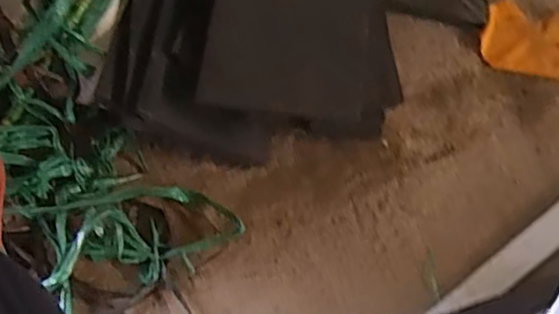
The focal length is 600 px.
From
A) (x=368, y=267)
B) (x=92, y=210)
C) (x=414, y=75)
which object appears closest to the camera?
(x=92, y=210)

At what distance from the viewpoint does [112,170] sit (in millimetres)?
758

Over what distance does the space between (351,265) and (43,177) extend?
39.2 centimetres

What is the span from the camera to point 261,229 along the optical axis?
77.9cm

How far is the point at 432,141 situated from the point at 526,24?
25.8 centimetres

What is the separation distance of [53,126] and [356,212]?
0.400m

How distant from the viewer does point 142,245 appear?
2.361 ft

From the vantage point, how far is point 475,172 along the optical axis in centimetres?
84.5

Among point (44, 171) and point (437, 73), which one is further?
point (437, 73)

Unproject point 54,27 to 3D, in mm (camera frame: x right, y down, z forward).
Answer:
(-270, -155, 689)

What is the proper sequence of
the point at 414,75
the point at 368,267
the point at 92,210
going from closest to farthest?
the point at 92,210 → the point at 368,267 → the point at 414,75

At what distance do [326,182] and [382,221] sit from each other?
87 mm

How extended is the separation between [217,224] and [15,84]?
304mm

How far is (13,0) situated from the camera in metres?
0.707

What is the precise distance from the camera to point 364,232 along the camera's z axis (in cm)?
78.9

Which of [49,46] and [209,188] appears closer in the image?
[49,46]

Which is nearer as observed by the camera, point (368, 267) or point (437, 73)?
point (368, 267)

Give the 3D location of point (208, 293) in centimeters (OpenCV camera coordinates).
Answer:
(-8.8, 16.3, 72.9)

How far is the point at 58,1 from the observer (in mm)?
692

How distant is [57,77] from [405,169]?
46.7cm

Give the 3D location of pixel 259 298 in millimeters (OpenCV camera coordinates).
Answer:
(-27, 169, 740)

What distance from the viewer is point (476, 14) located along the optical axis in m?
0.943

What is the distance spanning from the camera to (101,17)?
747 millimetres
